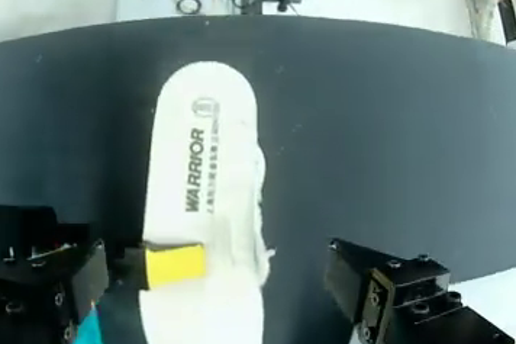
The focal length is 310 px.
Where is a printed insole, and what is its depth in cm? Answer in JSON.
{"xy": [200, 322], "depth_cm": 18.2}
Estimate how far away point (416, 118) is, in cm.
31.7
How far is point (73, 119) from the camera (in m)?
0.348
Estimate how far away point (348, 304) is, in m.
0.083
